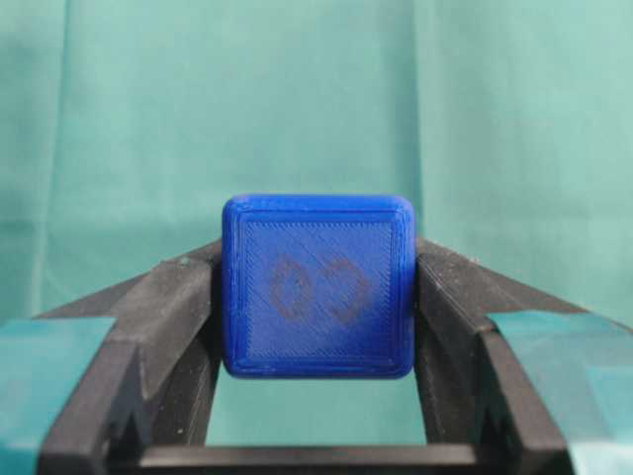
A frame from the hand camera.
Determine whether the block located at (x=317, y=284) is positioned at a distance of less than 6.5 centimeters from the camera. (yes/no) no
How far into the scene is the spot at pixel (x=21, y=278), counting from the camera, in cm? The depth is 38.8 centimeters.
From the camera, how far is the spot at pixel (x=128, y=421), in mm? It's roughly 91 millimeters from the lens.
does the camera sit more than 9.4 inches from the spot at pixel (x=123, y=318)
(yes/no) no
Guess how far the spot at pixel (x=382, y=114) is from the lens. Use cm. Somewhere near 41.2 centimeters.
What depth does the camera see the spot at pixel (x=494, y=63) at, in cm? I'd estimate 41.9 centimeters.
